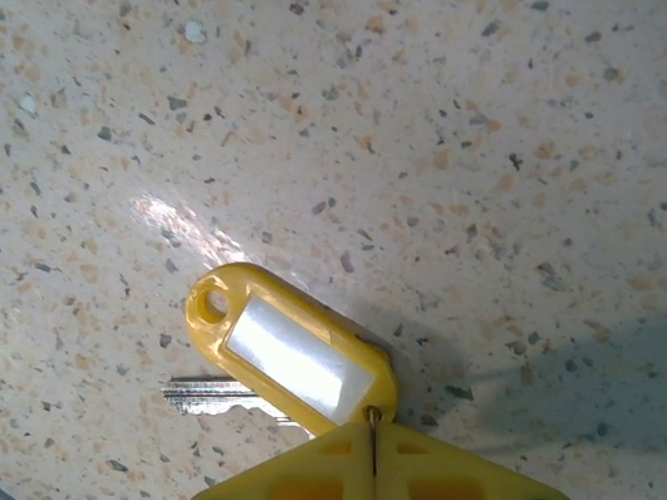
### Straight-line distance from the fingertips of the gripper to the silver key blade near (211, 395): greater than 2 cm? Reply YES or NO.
YES

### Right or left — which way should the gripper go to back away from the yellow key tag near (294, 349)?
right

